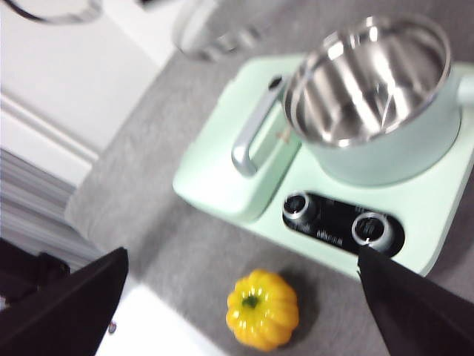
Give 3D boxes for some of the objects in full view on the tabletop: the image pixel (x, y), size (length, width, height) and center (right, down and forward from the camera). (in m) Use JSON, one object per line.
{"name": "yellow pumpkin", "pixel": [262, 314], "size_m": [0.077, 0.074, 0.052], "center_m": [0.034, 0.150, 0.378]}

